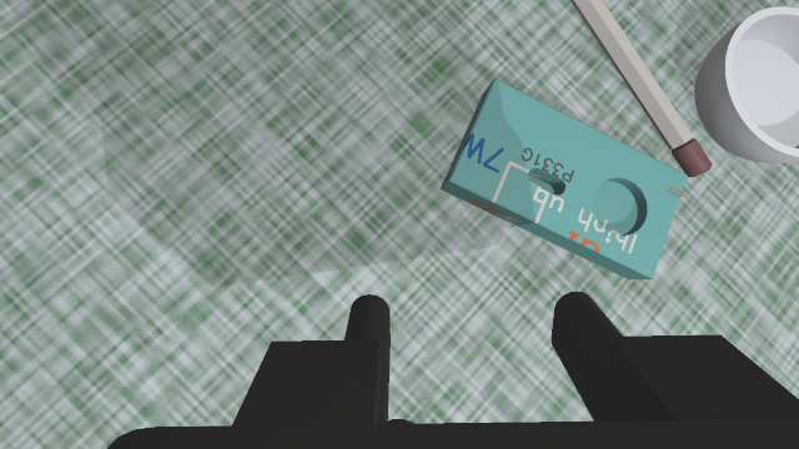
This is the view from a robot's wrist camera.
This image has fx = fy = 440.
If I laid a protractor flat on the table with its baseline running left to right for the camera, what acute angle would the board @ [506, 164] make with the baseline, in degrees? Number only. 24
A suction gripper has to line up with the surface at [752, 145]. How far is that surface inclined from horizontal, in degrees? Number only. 86
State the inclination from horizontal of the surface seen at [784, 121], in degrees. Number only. 0
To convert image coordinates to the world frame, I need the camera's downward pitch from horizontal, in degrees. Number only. 79
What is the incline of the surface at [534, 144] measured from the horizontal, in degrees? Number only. 0
